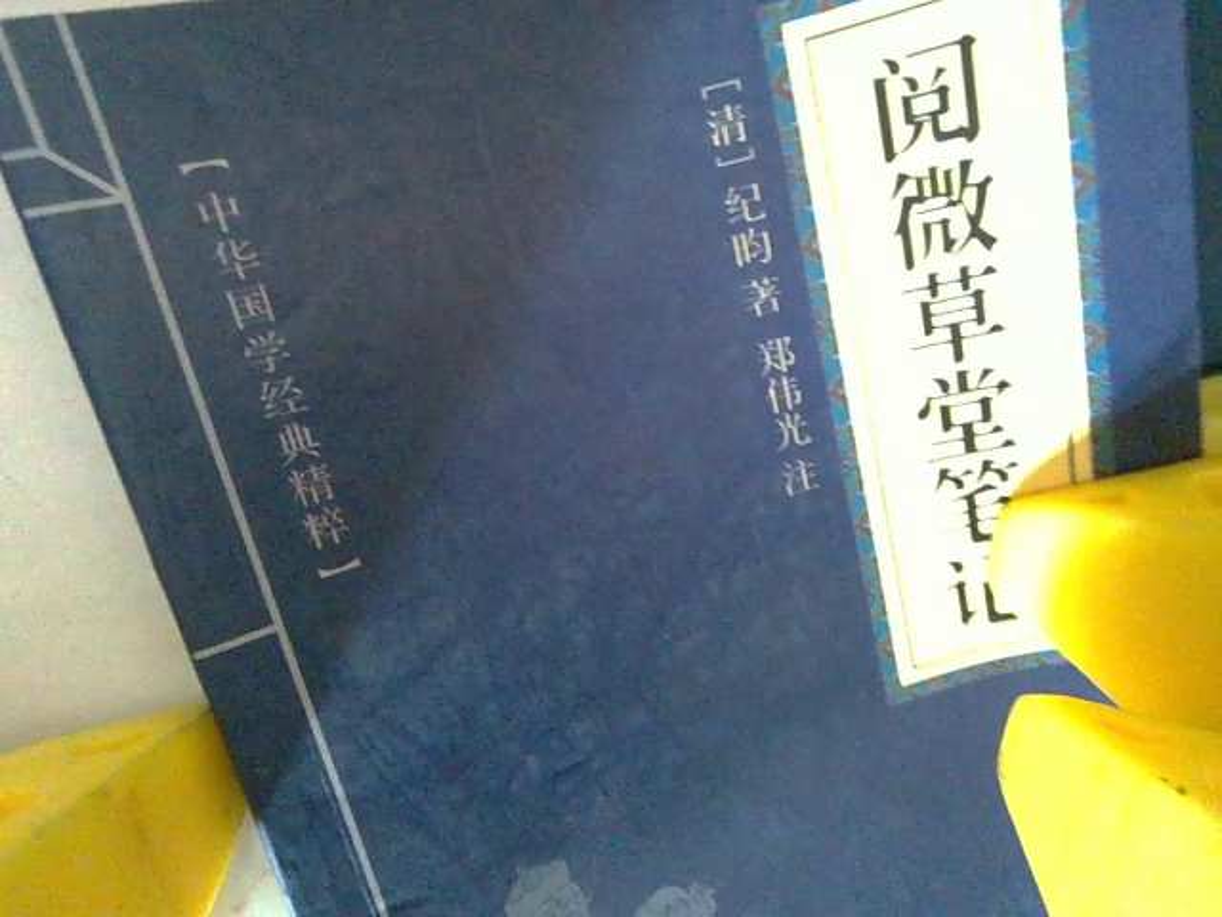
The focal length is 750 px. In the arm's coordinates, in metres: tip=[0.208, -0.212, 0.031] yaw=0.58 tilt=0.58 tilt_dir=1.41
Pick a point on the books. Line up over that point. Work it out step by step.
Books: pixel (535, 575)
Going straight down, the gripper lands at: (614, 727)
Error right in the image: about -0.010 m
Error up in the image: about 0.021 m
Image right, in the arm's axes = (cos(yaw), sin(yaw)) = (cos(0.58), sin(0.58)) = (0.836, 0.548)
Image up, in the arm's axes = (-sin(yaw), cos(yaw)) = (-0.548, 0.836)
Move = error right * image right + error up * image up = -0.010 * (0.836, 0.548) + 0.021 * (-0.548, 0.836) = (-0.020, 0.012) m
New position = tip + move = (0.208, -0.212) + (-0.020, 0.012) = (0.188, -0.200) m
Length of the move = sqrt((-0.020)^2 + 0.012^2) = 0.023 m
Lined up before moving (within 0.02 m)? 0.023 >= 0.02, so no
